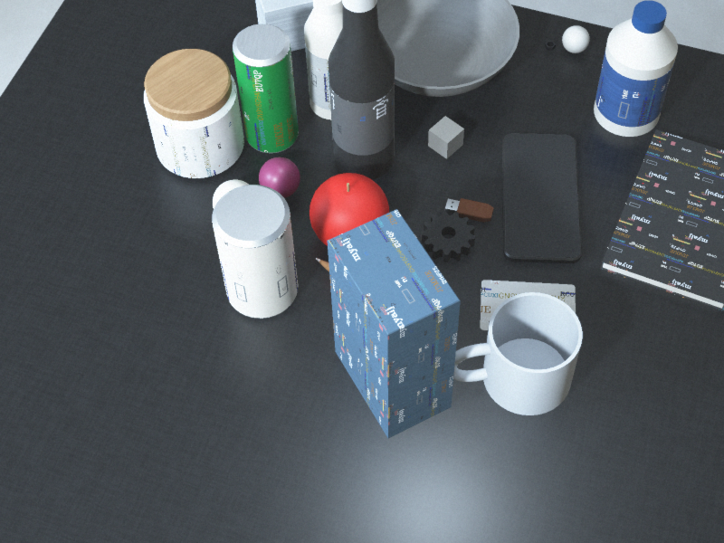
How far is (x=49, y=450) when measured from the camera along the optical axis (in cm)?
108.9

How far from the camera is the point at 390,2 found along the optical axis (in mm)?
1326

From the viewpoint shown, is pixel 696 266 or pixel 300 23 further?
pixel 300 23

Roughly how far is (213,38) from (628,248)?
495mm

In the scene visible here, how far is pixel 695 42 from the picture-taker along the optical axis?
2321 millimetres

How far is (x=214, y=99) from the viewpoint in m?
1.17

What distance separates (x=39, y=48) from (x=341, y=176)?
0.40 metres

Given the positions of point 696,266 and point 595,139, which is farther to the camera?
point 595,139

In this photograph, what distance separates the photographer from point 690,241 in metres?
1.18

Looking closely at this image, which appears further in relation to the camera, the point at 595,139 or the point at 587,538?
the point at 595,139

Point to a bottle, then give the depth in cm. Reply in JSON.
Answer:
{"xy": [635, 71], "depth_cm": 118.8}

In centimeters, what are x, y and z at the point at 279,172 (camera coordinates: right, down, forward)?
(-7.8, -9.4, 120.1)

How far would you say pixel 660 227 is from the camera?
1189mm

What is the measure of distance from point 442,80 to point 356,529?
1.616 ft

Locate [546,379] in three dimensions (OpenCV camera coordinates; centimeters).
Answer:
(15.2, 8.9, 104.5)

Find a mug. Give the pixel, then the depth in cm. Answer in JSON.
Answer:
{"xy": [529, 345], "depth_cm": 113.2}

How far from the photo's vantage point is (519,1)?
238.8 cm

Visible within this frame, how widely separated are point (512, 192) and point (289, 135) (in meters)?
0.23

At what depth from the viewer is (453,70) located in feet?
4.31
